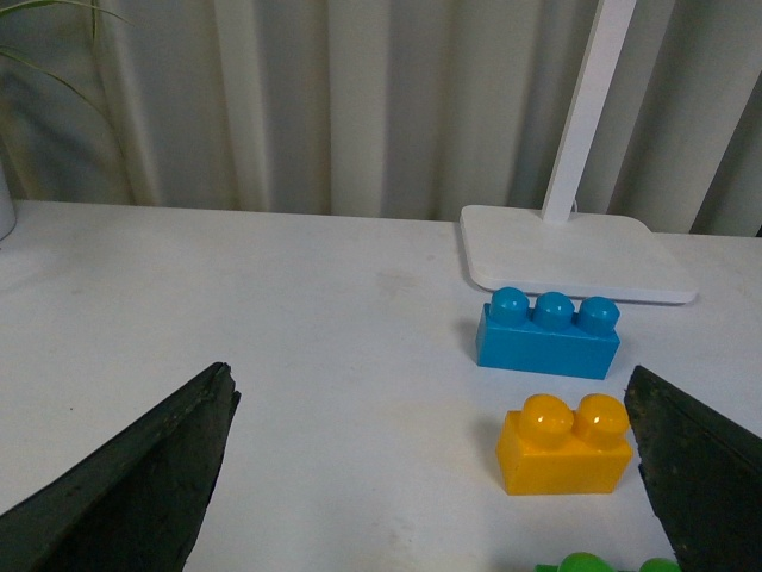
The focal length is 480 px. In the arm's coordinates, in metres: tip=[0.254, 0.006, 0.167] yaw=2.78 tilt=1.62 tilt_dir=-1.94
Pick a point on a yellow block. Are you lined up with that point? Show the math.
Yellow block: pixel (564, 446)
Going straight down, the gripper lands: below the picture
Error right in the picture ≈ 0.092 m
Error up in the picture ≈ 0.105 m
Picture right, in the arm's axes = (cos(yaw), sin(yaw)) = (cos(2.78), sin(2.78)) = (-0.935, 0.354)
Picture up, in the arm's axes = (-sin(yaw), cos(yaw)) = (-0.354, -0.935)
Move = error right × picture right + error up × picture up = 0.092 × (-0.935, 0.354) + 0.105 × (-0.354, -0.935) = (-0.123, -0.066) m
New position = tip + move = (0.254, 0.006) + (-0.123, -0.066) = (0.131, -0.060) m
Distance to move = √((-0.123)² + (-0.066)²) = 0.140 m
Lined up (within 0.02 m)? 0.140 ≥ 0.02, so no
